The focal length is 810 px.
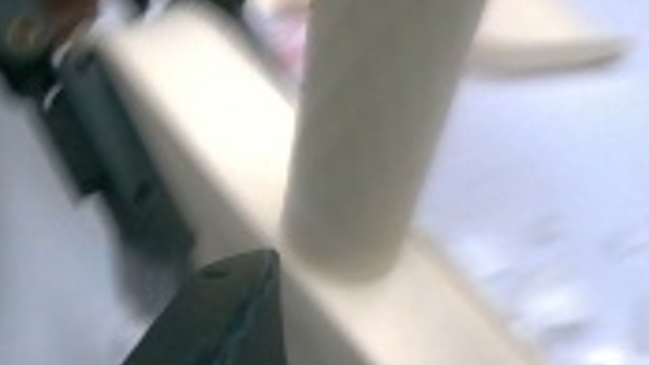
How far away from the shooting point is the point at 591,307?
30.7 centimetres

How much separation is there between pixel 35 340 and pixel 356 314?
0.669 ft

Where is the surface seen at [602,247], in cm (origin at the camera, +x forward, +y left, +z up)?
(33.5, -11.9, -2.7)

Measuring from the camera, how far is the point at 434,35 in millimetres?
83

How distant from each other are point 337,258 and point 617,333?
22.8 cm

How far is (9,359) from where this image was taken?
271 millimetres

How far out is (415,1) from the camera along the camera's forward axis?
0.080 meters

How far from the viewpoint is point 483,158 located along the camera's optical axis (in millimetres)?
375

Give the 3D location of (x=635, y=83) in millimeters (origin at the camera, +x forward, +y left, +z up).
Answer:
(439, -172, 55)

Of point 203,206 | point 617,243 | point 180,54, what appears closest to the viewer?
point 203,206

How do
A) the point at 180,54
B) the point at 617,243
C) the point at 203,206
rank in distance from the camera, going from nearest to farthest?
the point at 203,206 < the point at 180,54 < the point at 617,243

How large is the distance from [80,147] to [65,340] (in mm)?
134

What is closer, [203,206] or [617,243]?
[203,206]

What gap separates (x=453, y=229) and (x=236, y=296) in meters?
0.258

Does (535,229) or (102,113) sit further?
(535,229)

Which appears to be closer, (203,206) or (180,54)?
(203,206)

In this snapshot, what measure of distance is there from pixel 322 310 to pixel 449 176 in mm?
264

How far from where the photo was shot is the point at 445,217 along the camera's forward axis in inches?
13.44

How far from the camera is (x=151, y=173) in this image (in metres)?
0.160

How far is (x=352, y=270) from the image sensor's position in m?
0.105

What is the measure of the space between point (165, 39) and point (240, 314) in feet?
0.318

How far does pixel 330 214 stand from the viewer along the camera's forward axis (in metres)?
0.099

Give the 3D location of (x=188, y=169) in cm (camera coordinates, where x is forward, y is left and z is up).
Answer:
(14.7, 2.3, 0.2)
